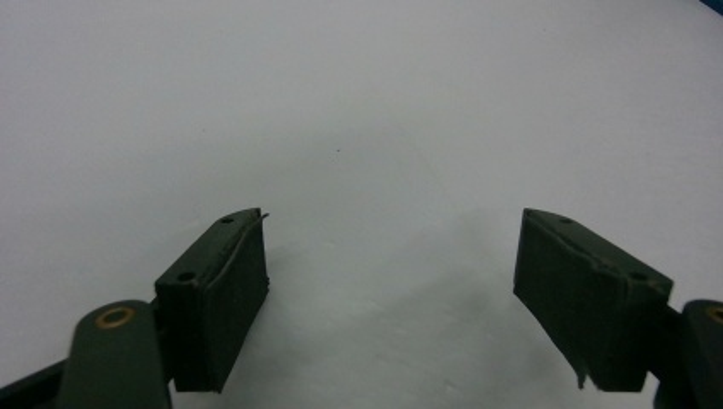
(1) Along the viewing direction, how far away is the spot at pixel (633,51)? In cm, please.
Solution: Roughly 20.3 cm from the viewpoint.
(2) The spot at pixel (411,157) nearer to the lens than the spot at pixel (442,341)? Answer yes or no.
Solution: no
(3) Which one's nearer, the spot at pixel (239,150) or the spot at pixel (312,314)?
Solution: The spot at pixel (312,314) is closer.
